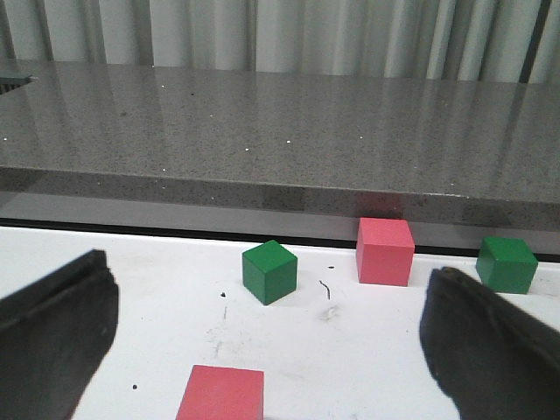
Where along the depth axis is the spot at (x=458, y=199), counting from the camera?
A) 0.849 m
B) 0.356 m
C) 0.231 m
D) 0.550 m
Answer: D
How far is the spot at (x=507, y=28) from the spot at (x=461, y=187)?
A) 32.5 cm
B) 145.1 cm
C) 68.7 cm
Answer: C
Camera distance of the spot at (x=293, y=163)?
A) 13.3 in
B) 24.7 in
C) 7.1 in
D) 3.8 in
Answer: B
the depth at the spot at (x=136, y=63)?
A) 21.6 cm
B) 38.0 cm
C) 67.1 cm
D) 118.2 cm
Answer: D
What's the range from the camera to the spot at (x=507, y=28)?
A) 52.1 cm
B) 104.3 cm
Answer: B
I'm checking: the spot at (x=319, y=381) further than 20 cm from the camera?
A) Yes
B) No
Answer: A
